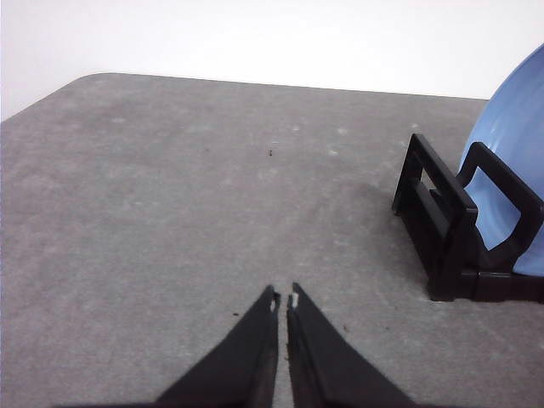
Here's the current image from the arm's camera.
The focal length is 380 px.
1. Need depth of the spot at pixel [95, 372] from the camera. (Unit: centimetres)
22
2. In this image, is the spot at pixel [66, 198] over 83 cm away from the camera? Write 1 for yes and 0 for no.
0
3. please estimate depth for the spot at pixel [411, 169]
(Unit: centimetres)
35
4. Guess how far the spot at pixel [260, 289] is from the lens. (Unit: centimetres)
28
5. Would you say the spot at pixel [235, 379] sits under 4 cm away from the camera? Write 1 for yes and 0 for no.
0
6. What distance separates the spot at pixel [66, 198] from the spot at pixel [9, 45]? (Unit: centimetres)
51
